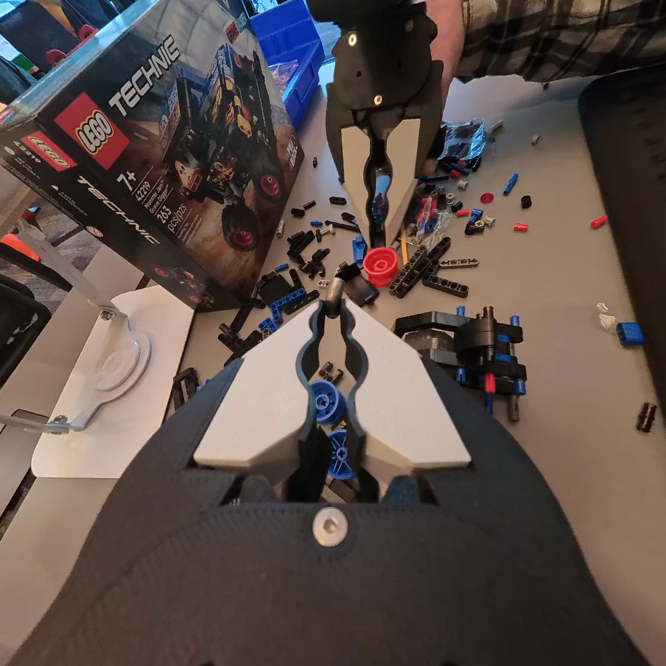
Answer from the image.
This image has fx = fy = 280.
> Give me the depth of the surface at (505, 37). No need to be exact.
Roughly 0.23 m.
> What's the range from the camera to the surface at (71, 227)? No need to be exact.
The camera is 2.48 m from the surface at (71, 227).
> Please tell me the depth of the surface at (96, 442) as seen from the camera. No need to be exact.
Around 0.28 m.
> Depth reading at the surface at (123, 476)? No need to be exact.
Close to 0.06 m.
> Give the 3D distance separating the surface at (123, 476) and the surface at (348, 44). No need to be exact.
They're about 0.29 m apart.
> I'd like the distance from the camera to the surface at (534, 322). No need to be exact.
Roughly 0.20 m from the viewpoint.
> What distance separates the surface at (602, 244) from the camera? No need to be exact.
Approximately 0.21 m.
